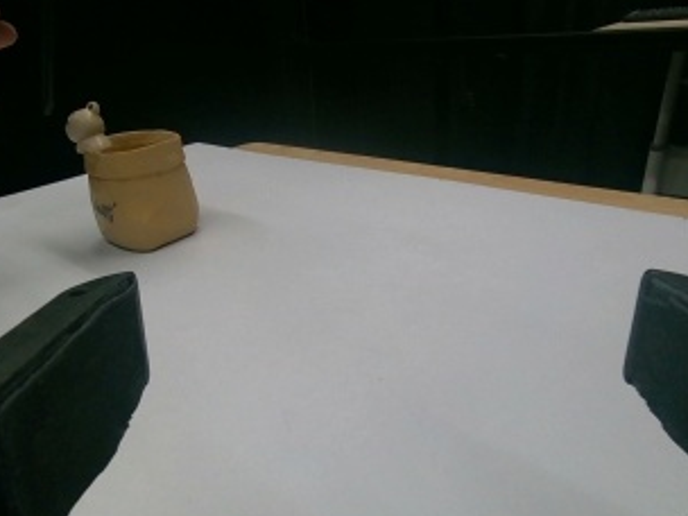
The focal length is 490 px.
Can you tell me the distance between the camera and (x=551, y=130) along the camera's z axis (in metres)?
1.636

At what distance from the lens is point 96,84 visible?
29.49 inches

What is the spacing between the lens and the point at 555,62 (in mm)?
1545

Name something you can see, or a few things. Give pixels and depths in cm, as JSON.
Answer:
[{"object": "pot", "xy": [141, 188], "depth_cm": 35.3}]

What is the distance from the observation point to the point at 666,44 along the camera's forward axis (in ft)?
3.054

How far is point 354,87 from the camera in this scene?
1417mm

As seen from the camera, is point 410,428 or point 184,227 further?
point 184,227

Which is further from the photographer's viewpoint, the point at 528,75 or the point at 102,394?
the point at 528,75

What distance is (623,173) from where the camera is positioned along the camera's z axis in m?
1.644

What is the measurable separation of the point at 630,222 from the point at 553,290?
0.406 ft

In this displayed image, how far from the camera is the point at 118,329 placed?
79 mm

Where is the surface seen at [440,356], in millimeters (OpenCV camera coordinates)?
(46, 47, 238)

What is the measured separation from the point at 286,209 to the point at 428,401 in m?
0.263

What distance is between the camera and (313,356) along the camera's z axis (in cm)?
24.5

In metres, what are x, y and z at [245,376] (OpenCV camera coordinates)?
(-0.047, 0.056, 0.234)

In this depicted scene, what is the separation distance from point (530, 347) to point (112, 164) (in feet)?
0.965

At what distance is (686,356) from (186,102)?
94.9 centimetres

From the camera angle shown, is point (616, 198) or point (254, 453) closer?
point (254, 453)
